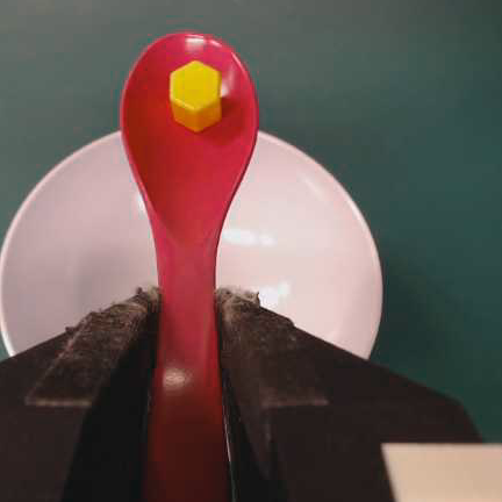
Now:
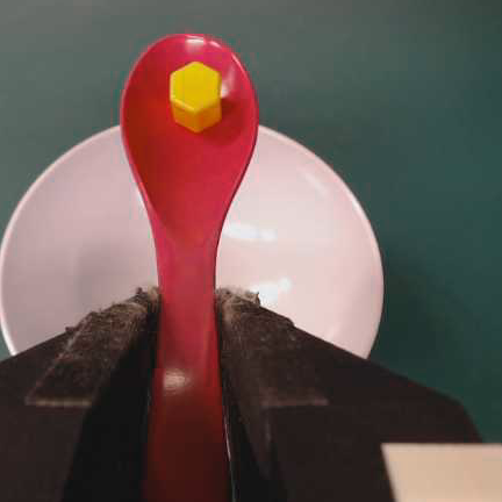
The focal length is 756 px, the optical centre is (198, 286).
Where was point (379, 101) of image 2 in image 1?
[377, 104]
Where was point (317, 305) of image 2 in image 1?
[317, 306]
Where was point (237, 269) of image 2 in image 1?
[237, 270]
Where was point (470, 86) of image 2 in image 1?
[467, 88]
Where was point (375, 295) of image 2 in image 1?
[374, 296]
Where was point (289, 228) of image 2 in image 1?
[288, 230]
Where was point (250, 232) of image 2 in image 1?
[249, 237]
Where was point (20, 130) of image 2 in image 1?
[20, 134]
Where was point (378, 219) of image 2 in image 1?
[376, 220]
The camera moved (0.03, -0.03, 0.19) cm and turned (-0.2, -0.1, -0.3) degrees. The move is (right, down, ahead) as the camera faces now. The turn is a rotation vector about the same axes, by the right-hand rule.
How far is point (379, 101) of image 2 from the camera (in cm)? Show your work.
In image 1: (377, 104)
Lens distortion: small
Corrected for the turn = (377, 104) rotated by (0.2, 0.1, 0.3) degrees = (380, 102)
Disparity in x = 380 - 379 = 1 px, too small to triangulate
Depth ≈ 43.9 cm
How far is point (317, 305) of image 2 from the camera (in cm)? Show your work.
In image 1: (317, 306)
Lens distortion: small
Corrected for the turn = (317, 306) rotated by (0.2, 0.1, 0.3) degrees = (318, 304)
Disparity in x = 318 - 317 = 1 px, too small to triangulate
Depth ≈ 34.0 cm
